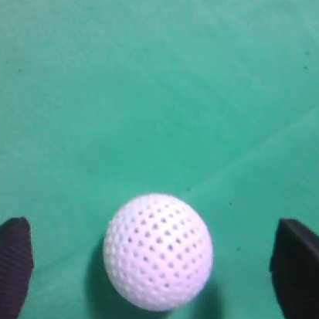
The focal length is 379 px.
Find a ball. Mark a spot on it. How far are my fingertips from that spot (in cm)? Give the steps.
Where the fingertips would meet: at (155, 247), depth ~ 12.0 cm
Ball: at (159, 250), depth ~ 12.3 cm
Ahead = object depth - fingertip depth = 12.3 - 12.0 = 0.3 cm
Right of the fingertips ~ 0.1 cm
Down from the fingertips ~ 0.2 cm
Straight-line distance = sqrt(ahead**2 + right**2 + down**2) = sqrt(0.3**2 + 0.1**2 + 0.2**2) = 0.4 cm
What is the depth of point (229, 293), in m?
0.165
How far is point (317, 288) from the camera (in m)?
0.094
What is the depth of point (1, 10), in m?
0.158
